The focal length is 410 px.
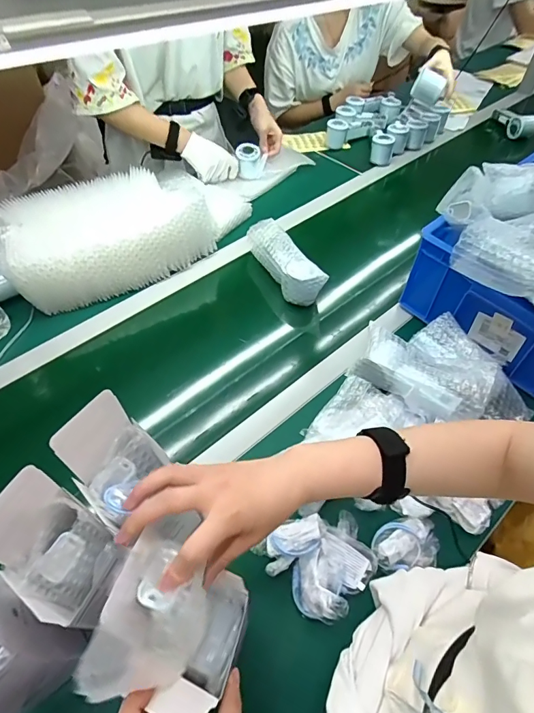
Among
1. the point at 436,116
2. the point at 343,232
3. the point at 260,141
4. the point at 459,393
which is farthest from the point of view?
the point at 343,232

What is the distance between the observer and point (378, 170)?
3.503ft

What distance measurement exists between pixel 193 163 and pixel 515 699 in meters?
1.014

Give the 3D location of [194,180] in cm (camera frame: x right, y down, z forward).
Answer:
(-17.2, -41.6, 97.2)

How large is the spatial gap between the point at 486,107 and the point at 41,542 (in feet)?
5.103

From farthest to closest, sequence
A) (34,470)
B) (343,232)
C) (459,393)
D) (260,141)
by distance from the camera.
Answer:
(343,232)
(260,141)
(459,393)
(34,470)

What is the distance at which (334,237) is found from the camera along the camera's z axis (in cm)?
131.8

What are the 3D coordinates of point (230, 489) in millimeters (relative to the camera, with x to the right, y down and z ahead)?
(-28, 103, 317)

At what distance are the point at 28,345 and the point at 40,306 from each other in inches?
2.84

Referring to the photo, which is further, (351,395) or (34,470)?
(351,395)

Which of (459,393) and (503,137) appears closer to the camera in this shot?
(459,393)

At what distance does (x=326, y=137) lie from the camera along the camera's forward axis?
3.695ft

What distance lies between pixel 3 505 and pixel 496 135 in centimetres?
144.0

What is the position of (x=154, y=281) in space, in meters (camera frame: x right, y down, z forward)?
(-0.221, -0.148, 0.803)

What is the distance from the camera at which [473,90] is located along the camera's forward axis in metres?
1.330

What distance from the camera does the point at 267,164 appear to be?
1.012 m

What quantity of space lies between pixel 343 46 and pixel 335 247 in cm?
56.5

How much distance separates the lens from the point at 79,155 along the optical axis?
1.635 meters

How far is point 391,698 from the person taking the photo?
343 mm

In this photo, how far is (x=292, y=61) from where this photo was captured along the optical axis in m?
1.192

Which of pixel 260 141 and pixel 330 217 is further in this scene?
pixel 330 217

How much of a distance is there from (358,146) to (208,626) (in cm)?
118.7

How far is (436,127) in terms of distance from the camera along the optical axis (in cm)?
112.0
